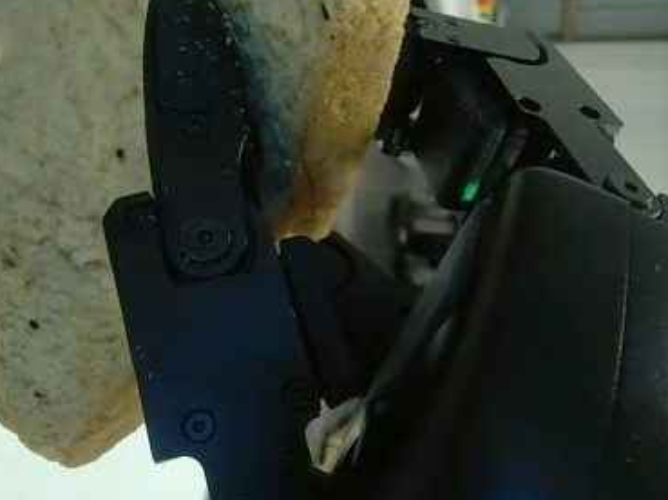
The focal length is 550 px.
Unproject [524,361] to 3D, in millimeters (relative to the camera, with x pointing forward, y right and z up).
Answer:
(59, 21, -12)

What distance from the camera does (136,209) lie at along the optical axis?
8.0 centimetres

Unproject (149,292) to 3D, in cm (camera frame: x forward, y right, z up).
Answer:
(7.6, -2.6, -0.6)

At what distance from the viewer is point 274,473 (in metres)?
0.070

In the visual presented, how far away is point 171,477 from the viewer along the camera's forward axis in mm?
550

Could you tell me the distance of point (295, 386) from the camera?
2.88 inches

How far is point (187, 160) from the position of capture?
82 mm

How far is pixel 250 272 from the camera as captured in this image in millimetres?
78

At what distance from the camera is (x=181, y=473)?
567 millimetres

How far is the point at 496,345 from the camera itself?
0.060m

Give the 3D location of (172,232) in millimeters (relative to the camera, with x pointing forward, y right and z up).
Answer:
(78, -23, 2)

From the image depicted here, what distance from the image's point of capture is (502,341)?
0.060 meters
